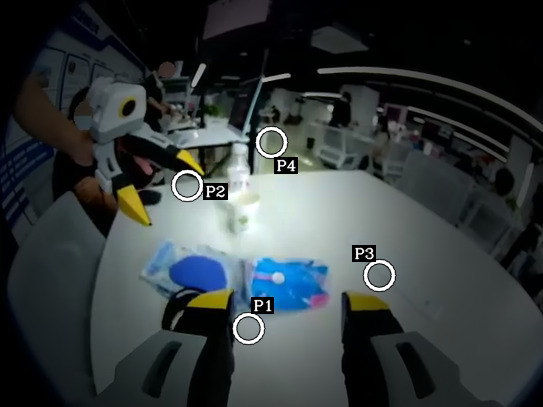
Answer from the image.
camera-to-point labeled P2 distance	618 millimetres
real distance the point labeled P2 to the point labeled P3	634 millimetres
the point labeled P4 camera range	4625 millimetres
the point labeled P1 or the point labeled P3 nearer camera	The point labeled P1
